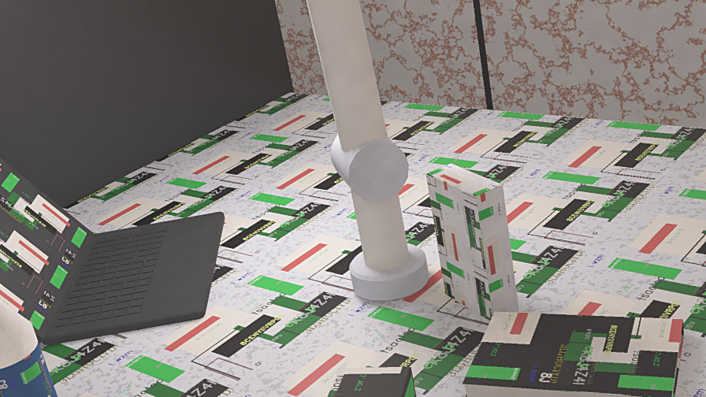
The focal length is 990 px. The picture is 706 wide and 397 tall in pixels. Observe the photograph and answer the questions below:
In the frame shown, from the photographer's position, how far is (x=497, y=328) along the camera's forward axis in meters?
1.071

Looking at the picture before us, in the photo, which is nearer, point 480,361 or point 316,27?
point 480,361

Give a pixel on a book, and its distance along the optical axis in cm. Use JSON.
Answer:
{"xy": [576, 357], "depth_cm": 99.5}

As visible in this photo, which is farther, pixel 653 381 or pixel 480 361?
pixel 480 361

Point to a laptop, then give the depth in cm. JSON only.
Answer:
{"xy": [99, 268], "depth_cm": 141.2}

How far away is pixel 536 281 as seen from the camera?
1.184 meters

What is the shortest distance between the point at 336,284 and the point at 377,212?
0.142 meters

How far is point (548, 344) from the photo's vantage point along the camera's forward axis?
3.362 ft

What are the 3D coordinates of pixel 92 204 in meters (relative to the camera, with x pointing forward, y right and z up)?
(1.686, -0.444, -0.010)

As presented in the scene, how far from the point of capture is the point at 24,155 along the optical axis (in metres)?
1.628

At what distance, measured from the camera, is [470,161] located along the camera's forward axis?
5.118 feet

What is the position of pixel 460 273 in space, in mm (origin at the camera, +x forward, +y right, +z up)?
(1142, 124, -87)

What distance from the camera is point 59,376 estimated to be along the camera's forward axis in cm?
118.0

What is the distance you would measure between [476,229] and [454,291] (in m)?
0.124

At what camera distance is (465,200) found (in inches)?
42.29

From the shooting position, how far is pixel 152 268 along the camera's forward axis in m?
1.380

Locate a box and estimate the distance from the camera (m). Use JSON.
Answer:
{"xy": [473, 240], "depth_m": 1.090}

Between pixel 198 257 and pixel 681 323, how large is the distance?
66.7 cm

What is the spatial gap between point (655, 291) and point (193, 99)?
1044 millimetres

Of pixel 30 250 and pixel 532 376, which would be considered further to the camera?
pixel 30 250
